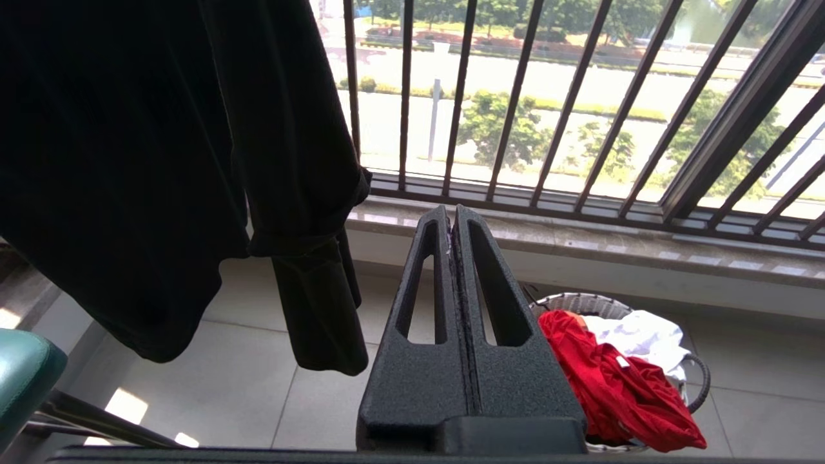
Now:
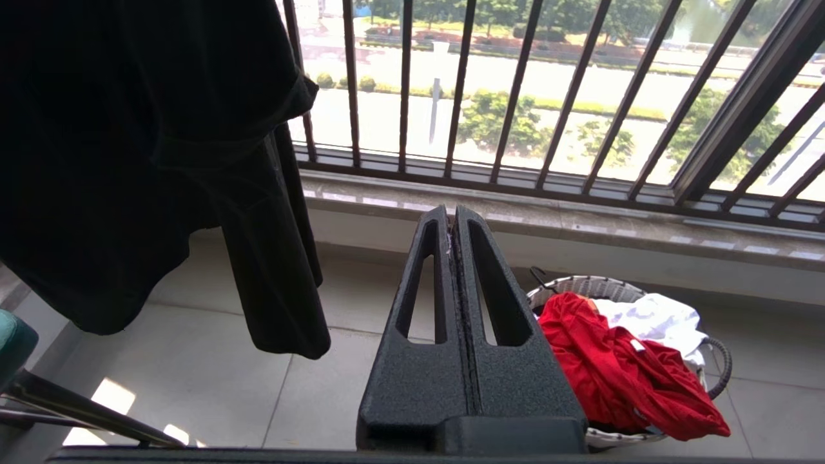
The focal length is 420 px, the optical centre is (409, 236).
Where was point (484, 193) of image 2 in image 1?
[481, 209]
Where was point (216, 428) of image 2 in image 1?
[224, 437]
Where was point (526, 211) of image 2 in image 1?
[521, 227]
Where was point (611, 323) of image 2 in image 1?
[599, 340]
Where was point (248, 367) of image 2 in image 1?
[256, 377]
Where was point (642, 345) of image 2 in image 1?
[627, 362]
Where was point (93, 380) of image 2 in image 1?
[106, 390]
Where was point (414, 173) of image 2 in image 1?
[413, 191]
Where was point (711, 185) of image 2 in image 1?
[700, 202]
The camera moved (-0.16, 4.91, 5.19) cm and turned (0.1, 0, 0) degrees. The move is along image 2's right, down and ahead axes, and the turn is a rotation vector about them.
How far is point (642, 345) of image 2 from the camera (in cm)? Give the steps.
Same point in image 1: (627, 362)
Lens distortion: small
Without the rotation = (627, 362) rotated by (-0.1, 0, 0) degrees = (627, 363)
Shift in y = 363 − 345 = 18 px
Pixels from centre = 363 − 236 = 127 px
Depth = (focal length × move down − pixels from centre × move ahead) / shift = (420 × 4.91 − 127 × 5.19) / 18 = (2062.2 − 659.13) / 18 = 1403.07 / 18 = 77.9 cm
